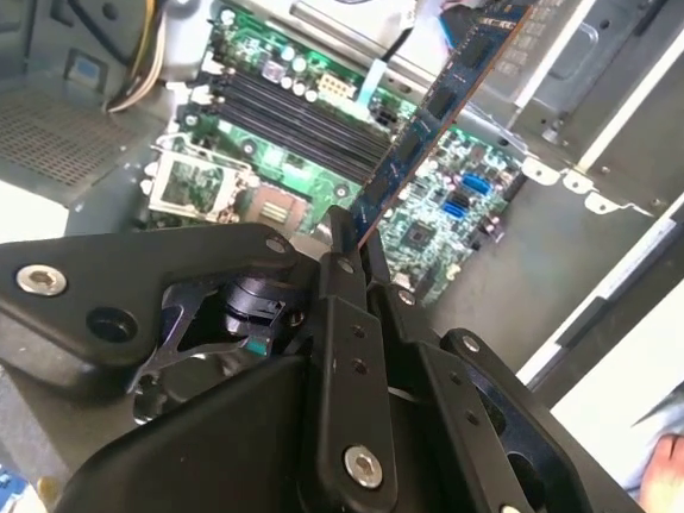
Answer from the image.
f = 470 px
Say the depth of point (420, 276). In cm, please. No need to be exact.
40
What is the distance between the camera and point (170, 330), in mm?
90
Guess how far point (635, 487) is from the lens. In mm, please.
831
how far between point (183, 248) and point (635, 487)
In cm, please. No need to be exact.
100
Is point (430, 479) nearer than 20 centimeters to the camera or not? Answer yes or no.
yes
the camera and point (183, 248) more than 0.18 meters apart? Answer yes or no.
no
